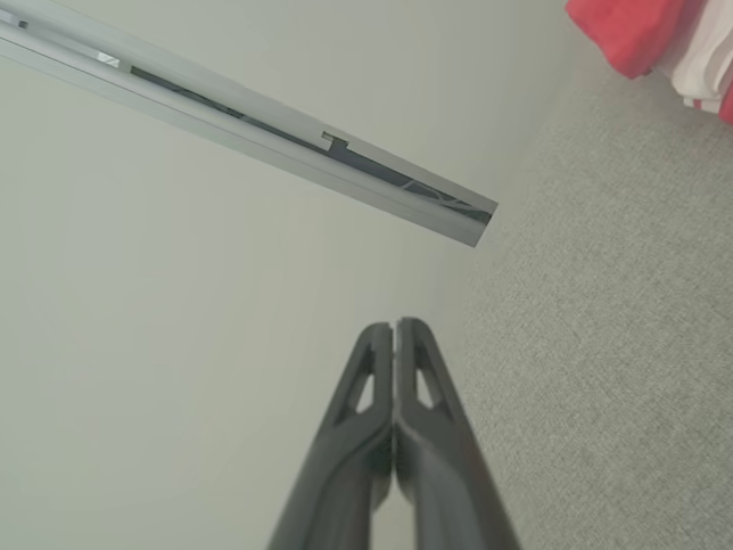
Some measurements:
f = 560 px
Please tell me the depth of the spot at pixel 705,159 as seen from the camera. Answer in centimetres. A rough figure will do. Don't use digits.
Twenty-three centimetres.
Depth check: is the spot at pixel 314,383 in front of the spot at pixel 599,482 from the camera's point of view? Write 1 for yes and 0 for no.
0
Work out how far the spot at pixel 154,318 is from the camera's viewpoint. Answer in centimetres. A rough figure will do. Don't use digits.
Seventy-nine centimetres.
